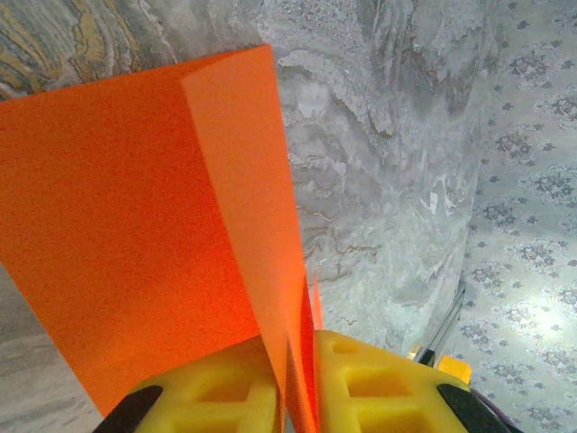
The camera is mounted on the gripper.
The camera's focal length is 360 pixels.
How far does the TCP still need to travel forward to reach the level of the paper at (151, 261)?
1.4 centimetres
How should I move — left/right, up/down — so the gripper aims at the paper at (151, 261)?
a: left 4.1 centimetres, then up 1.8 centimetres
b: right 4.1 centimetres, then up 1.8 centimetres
a
